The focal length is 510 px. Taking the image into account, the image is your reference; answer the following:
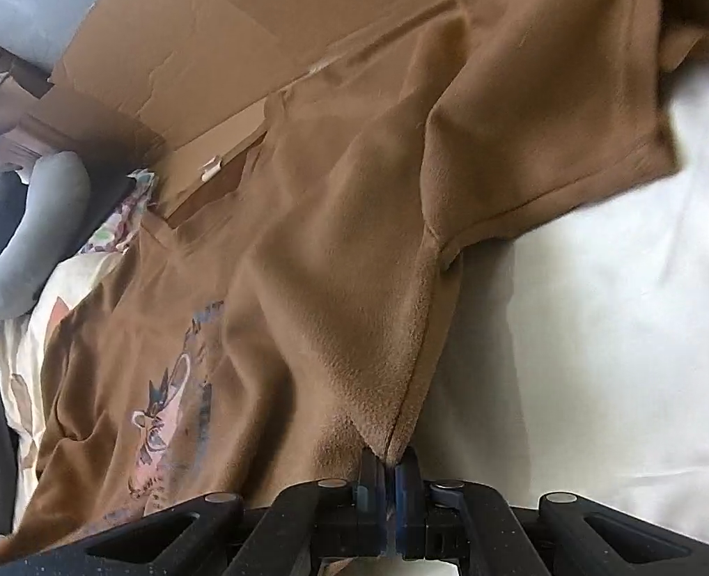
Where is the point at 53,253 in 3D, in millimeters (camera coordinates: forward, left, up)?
(647, 415, 58)

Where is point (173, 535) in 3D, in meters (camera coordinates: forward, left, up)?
(0.077, 0.031, -0.040)

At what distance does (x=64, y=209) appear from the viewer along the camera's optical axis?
2.143 feet

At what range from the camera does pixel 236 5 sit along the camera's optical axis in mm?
460

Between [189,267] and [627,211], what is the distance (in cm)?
36.1

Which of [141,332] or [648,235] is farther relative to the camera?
[141,332]

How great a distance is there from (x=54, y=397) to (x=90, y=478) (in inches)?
5.56

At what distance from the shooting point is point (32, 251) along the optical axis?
2.076 feet

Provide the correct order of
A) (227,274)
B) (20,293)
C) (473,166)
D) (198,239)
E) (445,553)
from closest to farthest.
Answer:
(445,553) < (473,166) < (227,274) < (198,239) < (20,293)

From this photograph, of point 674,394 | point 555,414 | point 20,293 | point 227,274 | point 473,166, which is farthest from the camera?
point 20,293

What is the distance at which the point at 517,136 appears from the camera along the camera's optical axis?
231 mm

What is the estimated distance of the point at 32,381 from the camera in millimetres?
624

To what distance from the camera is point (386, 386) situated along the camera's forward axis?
176mm

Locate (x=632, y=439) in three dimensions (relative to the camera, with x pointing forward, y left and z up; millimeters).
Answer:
(156, -93, -50)

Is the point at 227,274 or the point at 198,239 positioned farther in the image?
the point at 198,239

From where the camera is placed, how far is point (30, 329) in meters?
0.643

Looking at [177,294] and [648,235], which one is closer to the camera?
[648,235]

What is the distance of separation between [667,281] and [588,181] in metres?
0.062

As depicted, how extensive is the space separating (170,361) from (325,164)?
0.664 ft

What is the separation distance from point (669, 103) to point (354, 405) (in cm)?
18.8

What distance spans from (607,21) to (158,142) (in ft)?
2.246

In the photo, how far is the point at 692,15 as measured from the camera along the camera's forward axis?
181mm

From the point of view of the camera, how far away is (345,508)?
3.82 inches
